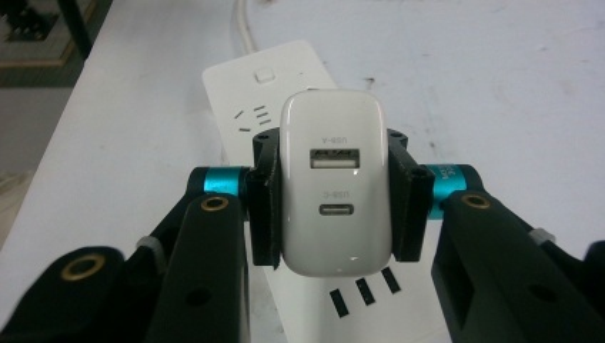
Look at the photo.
1. The adapter at [333, 132] — how wide is it in reality?
3.3 cm.
2. How long does the adapter at [333, 132] measure from end to end?
5.9 cm.
